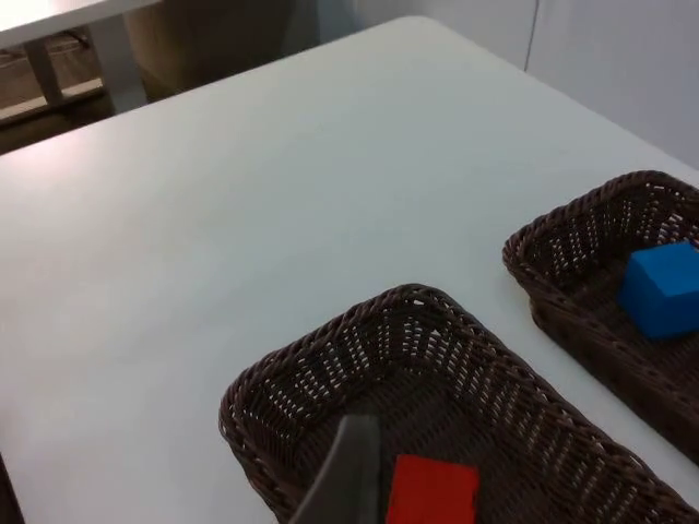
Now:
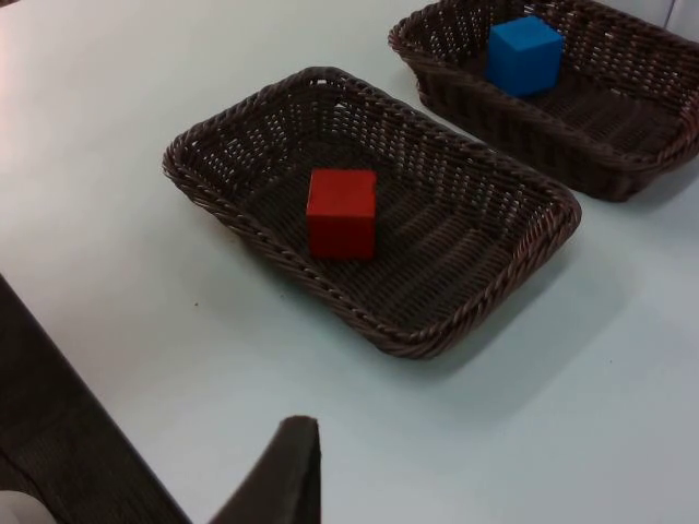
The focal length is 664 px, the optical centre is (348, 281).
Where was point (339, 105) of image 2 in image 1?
[435, 332]
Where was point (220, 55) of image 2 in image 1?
[305, 219]
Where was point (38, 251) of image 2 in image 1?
[65, 489]
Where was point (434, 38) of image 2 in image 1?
[557, 247]
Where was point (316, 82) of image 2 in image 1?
[411, 302]
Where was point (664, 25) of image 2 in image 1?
out of view
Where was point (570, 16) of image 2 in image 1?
out of view
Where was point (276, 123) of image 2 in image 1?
[360, 349]
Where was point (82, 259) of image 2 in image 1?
[112, 509]
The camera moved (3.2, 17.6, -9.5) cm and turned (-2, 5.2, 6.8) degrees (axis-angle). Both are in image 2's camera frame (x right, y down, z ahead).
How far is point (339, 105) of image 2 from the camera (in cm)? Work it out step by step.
Same point in image 1: (435, 332)
Lens distortion: small
Without the rotation = (435, 332) rotated by (2, -5.2, -6.8) degrees = (378, 301)
Shift in y = 301 - 105 = 196 px
Pixels from centre = 301 - 281 = 20 px
Depth = (focal length × move down - pixels from centre × move ahead) / shift = (664 × 17.6 - 20 × (-9.5)) / 196 = (11686.4 - (-190)) / 196 = 11876.4 / 196 = 60.6 cm
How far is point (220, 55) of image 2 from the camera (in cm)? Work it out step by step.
Same point in image 1: (305, 219)
Lens distortion: small
Without the rotation = (305, 219) rotated by (2, -5.2, -6.8) degrees = (235, 204)
Shift in y = 204 - 55 = 149 px
Pixels from centre = 204 - 281 = -77 px
Depth = (focal length × move down - pixels from centre × move ahead) / shift = (664 × 17.6 - (-77) × (-9.5)) / 149 = (11686.4 - 731.5) / 149 = 10954.9 / 149 = 73.5 cm
